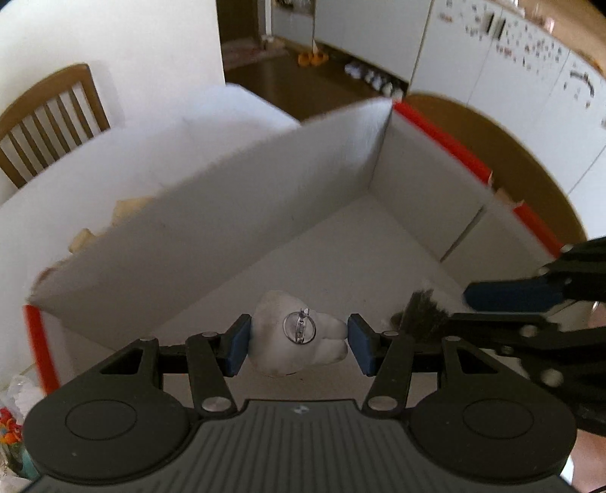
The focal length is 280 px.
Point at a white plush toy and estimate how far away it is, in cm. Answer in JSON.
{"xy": [288, 341], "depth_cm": 13.2}
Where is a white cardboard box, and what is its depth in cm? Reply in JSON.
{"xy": [413, 197], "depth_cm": 22.9}
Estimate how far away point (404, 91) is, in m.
1.643
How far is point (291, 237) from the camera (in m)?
0.243
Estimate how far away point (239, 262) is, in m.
0.218
